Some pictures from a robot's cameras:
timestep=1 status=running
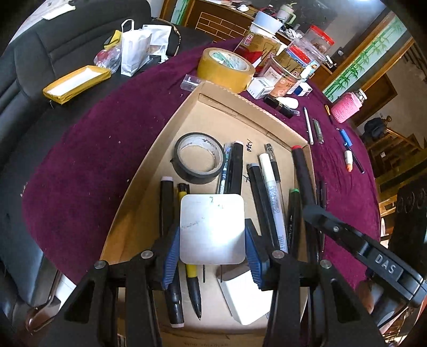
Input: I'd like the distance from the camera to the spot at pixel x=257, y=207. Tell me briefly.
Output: Maybe 18.7 cm.
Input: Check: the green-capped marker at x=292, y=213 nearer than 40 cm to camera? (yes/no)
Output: yes
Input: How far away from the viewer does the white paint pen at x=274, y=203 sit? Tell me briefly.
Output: Close to 18.8 cm.
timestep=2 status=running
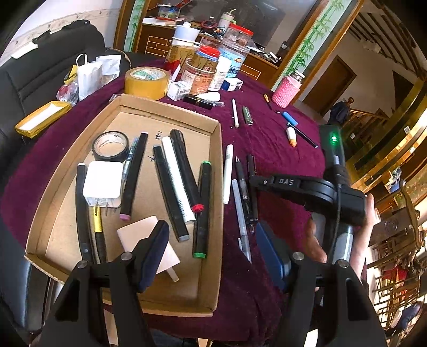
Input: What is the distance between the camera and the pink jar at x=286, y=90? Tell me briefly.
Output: Looks like 54.6 cm.
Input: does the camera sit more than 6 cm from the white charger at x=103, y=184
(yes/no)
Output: yes
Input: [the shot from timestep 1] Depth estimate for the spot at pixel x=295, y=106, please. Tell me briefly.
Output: Looks like 32.9 cm.
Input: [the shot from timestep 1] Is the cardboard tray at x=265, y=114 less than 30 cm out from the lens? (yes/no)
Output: yes
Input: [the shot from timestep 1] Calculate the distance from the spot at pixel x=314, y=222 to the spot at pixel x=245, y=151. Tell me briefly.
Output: My estimate is 13.5 cm.
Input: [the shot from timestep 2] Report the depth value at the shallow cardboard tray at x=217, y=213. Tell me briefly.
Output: Approximately 19.0 cm.
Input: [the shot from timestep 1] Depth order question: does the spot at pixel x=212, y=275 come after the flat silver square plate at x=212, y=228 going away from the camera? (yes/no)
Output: yes
